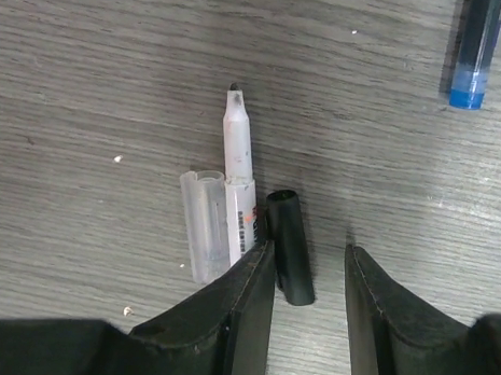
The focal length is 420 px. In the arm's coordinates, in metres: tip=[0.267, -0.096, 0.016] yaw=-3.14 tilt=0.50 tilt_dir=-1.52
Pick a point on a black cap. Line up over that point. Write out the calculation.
Black cap: at (283, 217)
Spot straight below the gripper: (307, 251)
Gap right in the image ~ -0.008 m
Gap up in the image ~ 0.015 m
Image right, in the arm's axes = (cos(yaw), sin(yaw)) = (cos(-3.14), sin(-3.14)) = (-1.000, -0.002)
Image up, in the arm's axes = (-sin(yaw), cos(yaw)) = (0.002, -1.000)
Move = gap right * image right + gap up * image up = -0.008 * (-1.000, -0.002) + 0.015 * (0.002, -1.000) = (0.008, -0.015) m
New position = tip + move = (0.267, -0.096) + (0.008, -0.015) = (0.275, -0.111) m
Distance to move = sqrt(0.008**2 + (-0.015)**2) = 0.017 m
Already lined up (within 0.02 m)? 0.017 < 0.02, so yes
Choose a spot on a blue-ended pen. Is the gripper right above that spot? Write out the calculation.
Blue-ended pen: at (475, 64)
Spot straight below the gripper: (307, 251)
Gap right in the image ~ 0.047 m
Gap up in the image ~ 0.064 m
Image right, in the arm's axes = (cos(yaw), sin(yaw)) = (cos(-3.14), sin(-3.14)) = (-1.000, -0.002)
Image up, in the arm's axes = (-sin(yaw), cos(yaw)) = (0.002, -1.000)
Move = gap right * image right + gap up * image up = 0.047 * (-1.000, -0.002) + 0.064 * (0.002, -1.000) = (-0.047, -0.064) m
New position = tip + move = (0.267, -0.096) + (-0.047, -0.064) = (0.220, -0.160) m
Distance to move = sqrt((-0.047)**2 + (-0.064)**2) = 0.079 m
Lined up (within 0.02 m)? 0.079 >= 0.02, so no
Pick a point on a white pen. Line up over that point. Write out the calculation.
White pen: at (240, 188)
Spot straight below the gripper: (307, 251)
Gap right in the image ~ -0.022 m
Gap up in the image ~ 0.024 m
Image right, in the arm's axes = (cos(yaw), sin(yaw)) = (cos(-3.14), sin(-3.14)) = (-1.000, -0.002)
Image up, in the arm's axes = (-sin(yaw), cos(yaw)) = (0.002, -1.000)
Move = gap right * image right + gap up * image up = -0.022 * (-1.000, -0.002) + 0.024 * (0.002, -1.000) = (0.022, -0.024) m
New position = tip + move = (0.267, -0.096) + (0.022, -0.024) = (0.289, -0.120) m
Distance to move = sqrt(0.022**2 + (-0.024)**2) = 0.033 m
Already lined up (within 0.02 m)? 0.033 >= 0.02, so no
